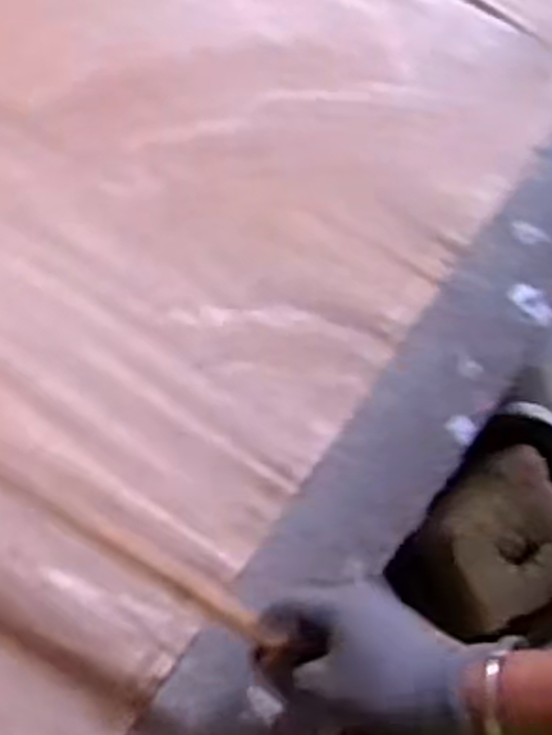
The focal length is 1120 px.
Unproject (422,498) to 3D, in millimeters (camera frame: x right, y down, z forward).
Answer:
(93, 83, 702)

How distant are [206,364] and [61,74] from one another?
231mm

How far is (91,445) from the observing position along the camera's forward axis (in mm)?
698

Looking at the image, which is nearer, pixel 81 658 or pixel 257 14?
pixel 81 658

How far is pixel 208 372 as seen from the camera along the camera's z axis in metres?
0.72

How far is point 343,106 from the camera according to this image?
757mm

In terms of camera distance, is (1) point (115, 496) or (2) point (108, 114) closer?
(1) point (115, 496)

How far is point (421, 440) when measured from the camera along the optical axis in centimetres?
70.9

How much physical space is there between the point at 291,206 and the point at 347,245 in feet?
0.15

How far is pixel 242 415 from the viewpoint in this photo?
70.7cm

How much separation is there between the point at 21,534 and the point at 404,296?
0.28 m

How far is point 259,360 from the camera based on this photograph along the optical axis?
0.72 meters

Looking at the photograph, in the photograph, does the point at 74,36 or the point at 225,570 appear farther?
the point at 74,36

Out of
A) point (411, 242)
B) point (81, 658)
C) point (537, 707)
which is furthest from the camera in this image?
point (411, 242)

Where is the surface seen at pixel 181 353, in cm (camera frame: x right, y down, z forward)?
(-6.0, -0.9, 71.8)

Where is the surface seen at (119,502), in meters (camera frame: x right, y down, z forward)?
(-0.096, 0.083, 0.689)

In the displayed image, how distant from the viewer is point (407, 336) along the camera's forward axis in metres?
0.72

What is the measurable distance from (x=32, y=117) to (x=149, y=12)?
0.358ft

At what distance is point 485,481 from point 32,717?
0.33 m

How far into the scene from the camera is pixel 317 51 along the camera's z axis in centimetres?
75.8

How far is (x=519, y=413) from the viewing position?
767mm

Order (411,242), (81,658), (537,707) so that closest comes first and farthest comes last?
(537,707) → (81,658) → (411,242)

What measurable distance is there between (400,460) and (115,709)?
0.748 feet
